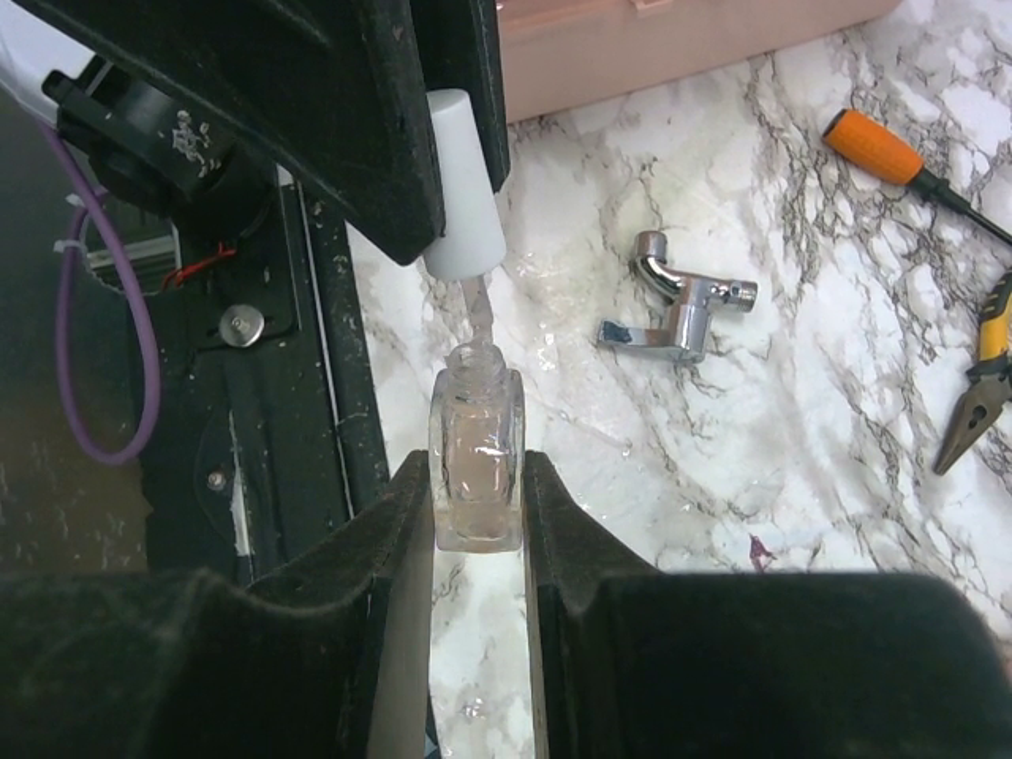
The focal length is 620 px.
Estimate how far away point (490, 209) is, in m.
0.11
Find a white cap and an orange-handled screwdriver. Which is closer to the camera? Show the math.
White cap: at (468, 252), depth ≈ 11.3 cm
Orange-handled screwdriver: at (859, 138), depth ≈ 40.7 cm
Depths: 11.3 < 40.7
Closer: white cap
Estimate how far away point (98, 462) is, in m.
0.39
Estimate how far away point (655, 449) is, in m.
0.39
